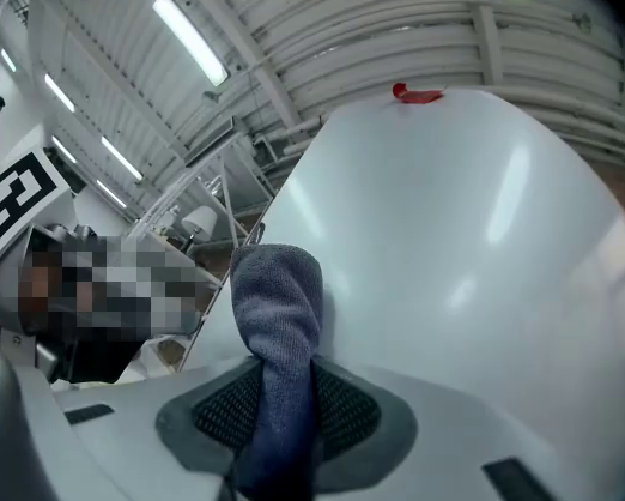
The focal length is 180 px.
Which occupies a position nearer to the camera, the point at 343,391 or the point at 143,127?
the point at 343,391

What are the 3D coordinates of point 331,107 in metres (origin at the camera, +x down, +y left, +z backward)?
(-1.474, -0.222, -1.644)

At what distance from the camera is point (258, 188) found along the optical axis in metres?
1.443

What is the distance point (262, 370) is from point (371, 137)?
37.7 centimetres

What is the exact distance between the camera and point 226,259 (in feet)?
4.579

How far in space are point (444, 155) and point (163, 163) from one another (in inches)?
164.39

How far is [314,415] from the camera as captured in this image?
83 millimetres

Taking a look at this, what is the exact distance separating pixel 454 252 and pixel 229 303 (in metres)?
0.210

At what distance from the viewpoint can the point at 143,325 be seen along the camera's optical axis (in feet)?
0.266

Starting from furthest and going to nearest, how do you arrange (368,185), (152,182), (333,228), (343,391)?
(152,182) → (368,185) → (333,228) → (343,391)

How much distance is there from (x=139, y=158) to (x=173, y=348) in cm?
405.5

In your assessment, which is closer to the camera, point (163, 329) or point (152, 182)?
point (163, 329)

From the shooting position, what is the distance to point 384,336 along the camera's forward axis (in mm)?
105

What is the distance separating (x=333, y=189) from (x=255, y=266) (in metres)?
0.169

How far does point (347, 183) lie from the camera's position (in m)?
0.233

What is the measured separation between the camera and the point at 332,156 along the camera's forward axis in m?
0.308

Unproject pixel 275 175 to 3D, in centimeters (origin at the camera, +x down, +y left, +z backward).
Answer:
(-92.0, 42.9, -211.7)

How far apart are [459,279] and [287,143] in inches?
83.39

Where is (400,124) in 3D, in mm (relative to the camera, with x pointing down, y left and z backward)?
(-244, -173, -305)

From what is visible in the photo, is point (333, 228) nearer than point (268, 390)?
No

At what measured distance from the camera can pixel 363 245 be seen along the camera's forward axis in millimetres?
160

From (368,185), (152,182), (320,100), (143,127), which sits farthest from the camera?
(152,182)

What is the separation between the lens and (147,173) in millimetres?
2951
